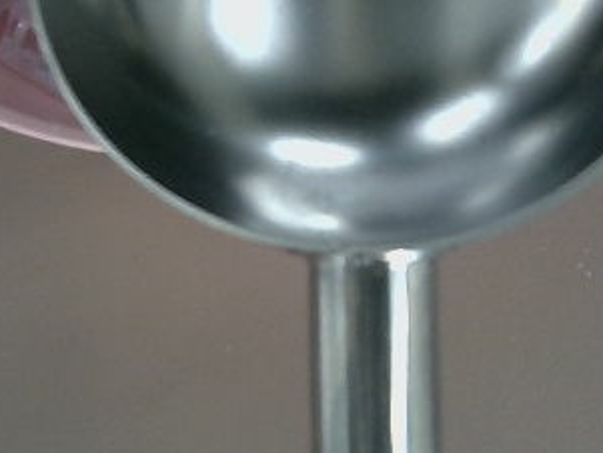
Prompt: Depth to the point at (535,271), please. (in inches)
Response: 10.5 inches

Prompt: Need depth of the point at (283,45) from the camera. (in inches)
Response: 4.9 inches

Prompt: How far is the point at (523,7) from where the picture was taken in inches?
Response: 4.9 inches

